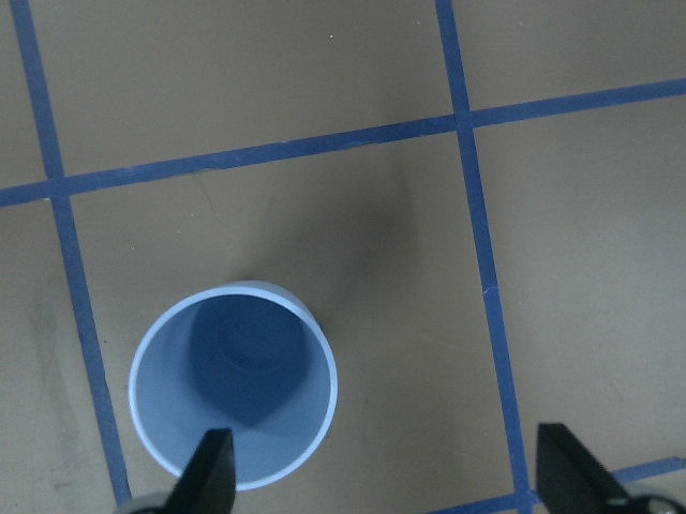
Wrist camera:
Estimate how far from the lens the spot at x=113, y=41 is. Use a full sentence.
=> The depth of the spot at x=113, y=41 is 275 millimeters.
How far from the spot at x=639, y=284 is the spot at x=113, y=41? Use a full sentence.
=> The distance from the spot at x=113, y=41 to the spot at x=639, y=284 is 341 millimeters.
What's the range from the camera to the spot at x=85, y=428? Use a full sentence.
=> The depth at the spot at x=85, y=428 is 287 millimeters.
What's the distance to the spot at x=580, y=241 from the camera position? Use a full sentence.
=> The depth at the spot at x=580, y=241 is 304 millimeters.
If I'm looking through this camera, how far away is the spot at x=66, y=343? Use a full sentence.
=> The image puts the spot at x=66, y=343 at a depth of 283 millimeters.
